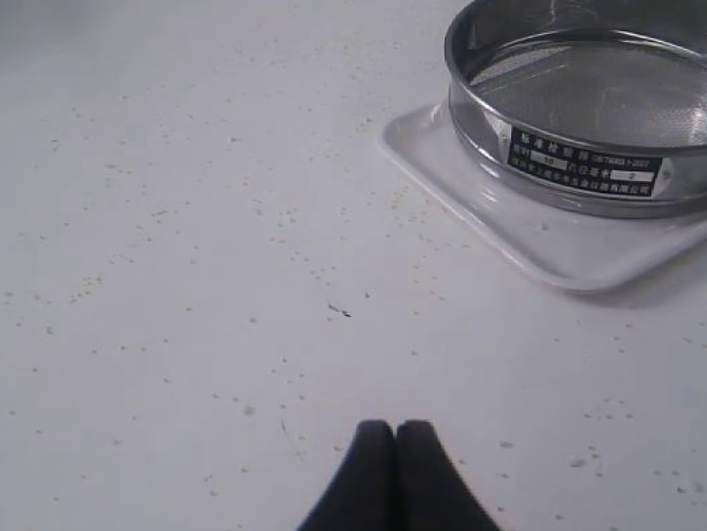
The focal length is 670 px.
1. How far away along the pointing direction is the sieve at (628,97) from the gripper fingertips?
~345 millimeters
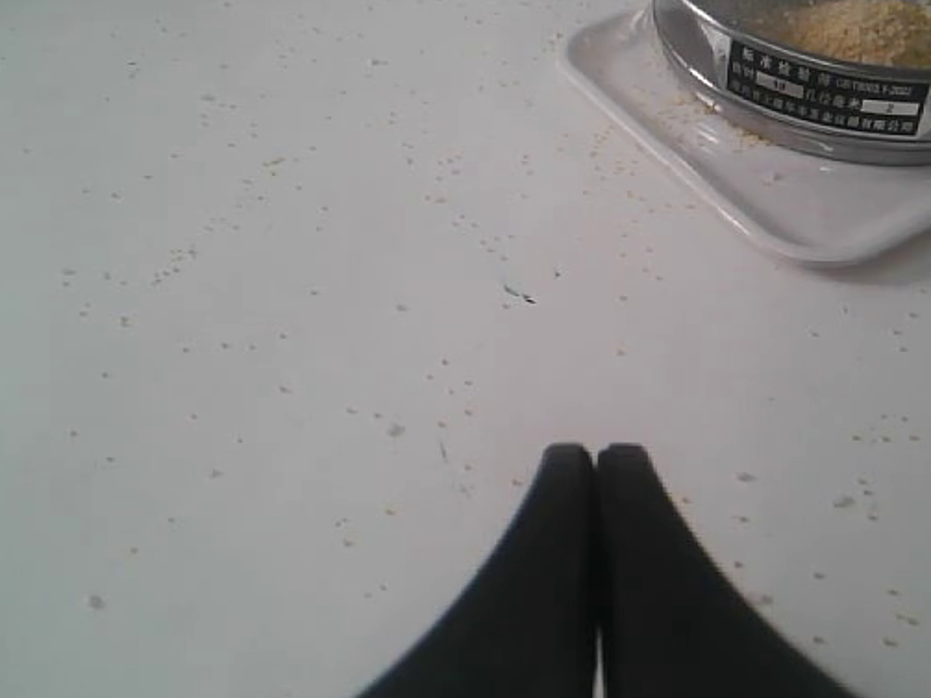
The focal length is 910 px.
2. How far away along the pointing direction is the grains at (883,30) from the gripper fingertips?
~285 millimeters
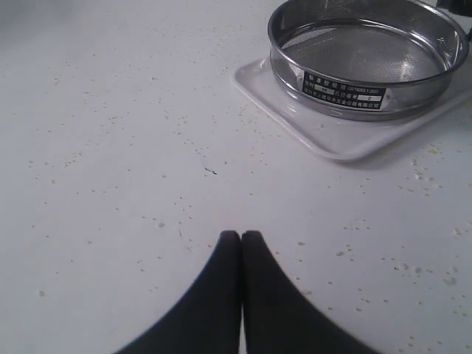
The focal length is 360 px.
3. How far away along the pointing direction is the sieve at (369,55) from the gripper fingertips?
~344 millimeters
